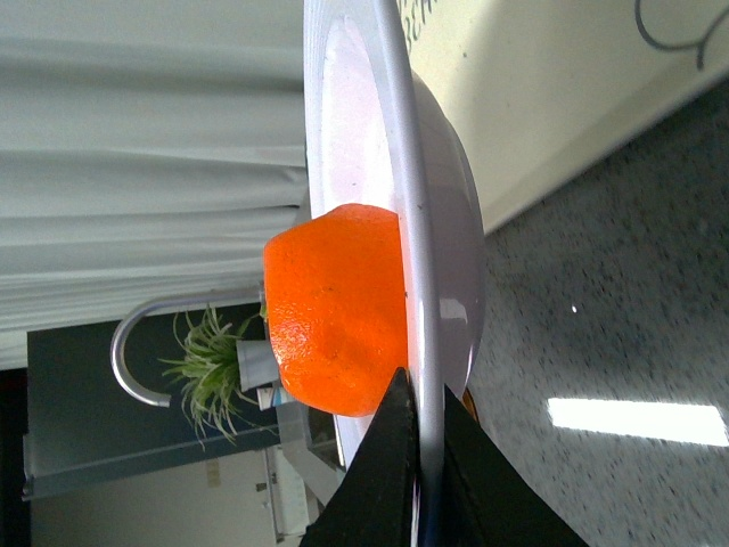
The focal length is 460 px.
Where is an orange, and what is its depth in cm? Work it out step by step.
Position in the image: (333, 270)
Opposite edges: (328, 214), (345, 413)
Size in pixels = √((345 − 328)² + (413 − 214)²) = 200 px
Actual size ≈ 6.1 cm
Depth = focal length × actual size ÷ size in pixels = 460 × 6.1 ÷ 200 = 14.0 cm
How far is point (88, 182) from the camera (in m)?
0.671
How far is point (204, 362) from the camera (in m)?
1.475
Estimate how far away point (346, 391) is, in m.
0.129
